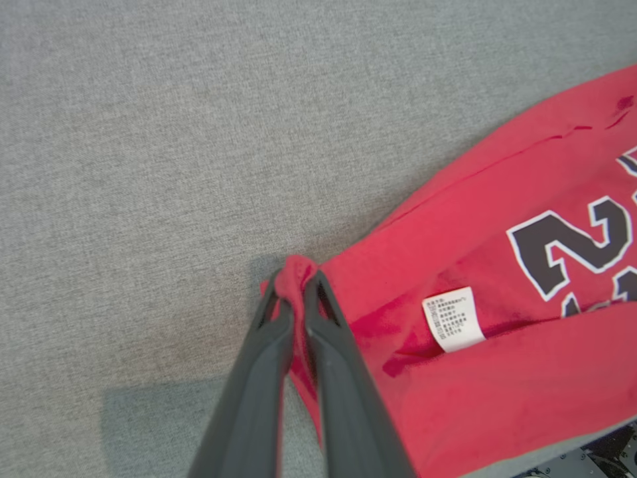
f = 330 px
How far off is the surface at <454, 425> from the garment @ <547, 279>?
Answer:
9.0 cm
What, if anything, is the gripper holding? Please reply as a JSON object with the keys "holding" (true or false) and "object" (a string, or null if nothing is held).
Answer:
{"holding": true, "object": "red garment"}
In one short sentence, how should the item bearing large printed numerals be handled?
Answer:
It should be moved gently, without hard pulling, so that the soft fabric is not stretched or torn.
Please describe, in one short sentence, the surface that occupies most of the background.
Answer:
It is a flat, grey surface with a woven, fabric-like texture.
Which sits in front relative to the camera, the garment @ <547, 279> or the surface at <350, 292>?
Answer:
the surface at <350, 292>
